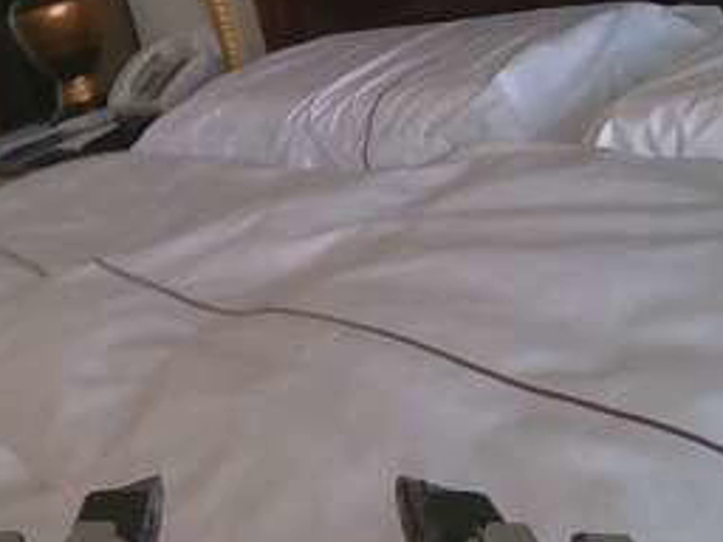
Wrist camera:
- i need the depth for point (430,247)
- 30.9 inches
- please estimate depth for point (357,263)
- 31.5 inches
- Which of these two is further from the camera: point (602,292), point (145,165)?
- point (145,165)
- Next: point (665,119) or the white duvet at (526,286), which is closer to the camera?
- the white duvet at (526,286)
